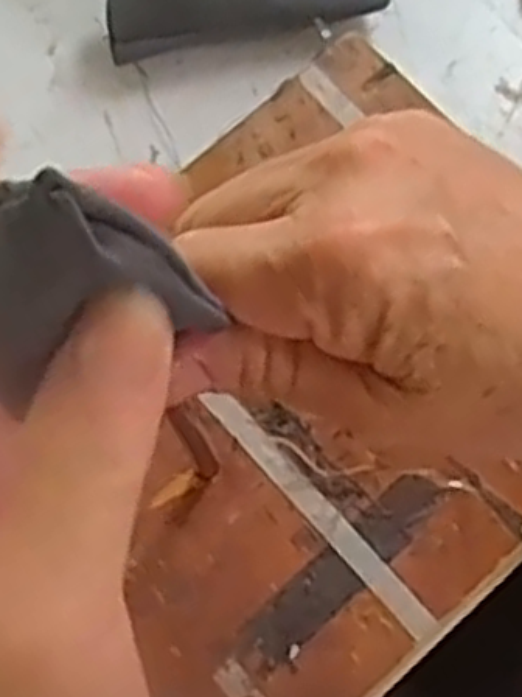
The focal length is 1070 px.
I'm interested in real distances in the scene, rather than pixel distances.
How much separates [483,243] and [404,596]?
0.602 ft

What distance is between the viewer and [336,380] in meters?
0.212

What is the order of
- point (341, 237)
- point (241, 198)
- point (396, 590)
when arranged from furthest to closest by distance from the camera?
point (396, 590) → point (241, 198) → point (341, 237)

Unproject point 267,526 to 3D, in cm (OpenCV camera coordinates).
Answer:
(0.2, 6.0, 36.1)

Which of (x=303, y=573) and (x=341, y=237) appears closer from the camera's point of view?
(x=341, y=237)

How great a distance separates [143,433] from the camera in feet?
0.545

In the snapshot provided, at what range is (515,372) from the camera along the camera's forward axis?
20.2 cm

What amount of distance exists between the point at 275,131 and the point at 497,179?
0.186 m

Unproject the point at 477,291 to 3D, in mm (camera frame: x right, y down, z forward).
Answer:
(40, -10, 199)

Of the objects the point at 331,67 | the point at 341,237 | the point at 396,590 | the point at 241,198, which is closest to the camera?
the point at 341,237

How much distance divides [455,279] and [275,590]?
18.6 cm

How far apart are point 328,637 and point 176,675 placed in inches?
2.02

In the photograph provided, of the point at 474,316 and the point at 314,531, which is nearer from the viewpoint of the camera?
the point at 474,316

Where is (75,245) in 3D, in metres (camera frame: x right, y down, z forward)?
(-0.025, -0.014, 0.145)

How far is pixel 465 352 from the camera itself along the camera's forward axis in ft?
0.652

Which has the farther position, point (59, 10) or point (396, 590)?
point (59, 10)

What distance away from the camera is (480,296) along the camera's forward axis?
0.652 ft

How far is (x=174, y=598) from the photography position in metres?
0.356

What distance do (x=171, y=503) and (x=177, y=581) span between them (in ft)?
0.085

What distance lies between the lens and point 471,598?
1.173 feet

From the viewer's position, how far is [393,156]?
20.8 centimetres

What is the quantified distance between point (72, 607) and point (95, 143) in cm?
28.2

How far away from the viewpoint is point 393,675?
0.350 meters
